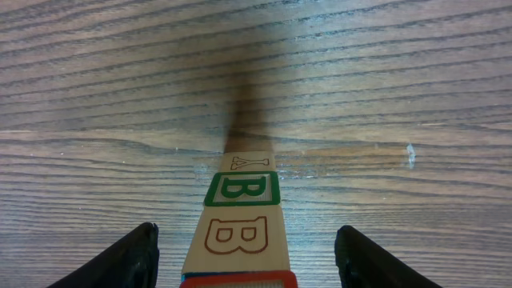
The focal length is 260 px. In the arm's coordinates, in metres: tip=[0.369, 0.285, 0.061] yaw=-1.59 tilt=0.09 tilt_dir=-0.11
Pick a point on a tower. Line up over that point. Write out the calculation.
Tower: pixel (241, 224)
Spot straight below the gripper: (253, 165)
Offset right in the picture ≈ -0.004 m
Offset up in the picture ≈ 0.011 m (as if seen from straight overhead; perspective puts the point's pixel below the landing spot)
Picture right, in the arm's axes = (cos(yaw), sin(yaw)) = (cos(-1.59), sin(-1.59)) = (-0.019, -1.000)
Picture up, in the arm's axes = (-sin(yaw), cos(yaw)) = (1.000, -0.019)
Move = offset right * picture right + offset up * picture up = -0.004 * (-0.019, -1.000) + 0.011 * (1.000, -0.019) = (0.011, 0.004) m
New position = tip + move = (0.369, 0.285) + (0.011, 0.004) = (0.380, 0.289) m
Length of the move = sqrt(0.011^2 + 0.004^2) = 0.012 m
Lined up before the move (within 0.02 m)? 0.012 < 0.02, so yes
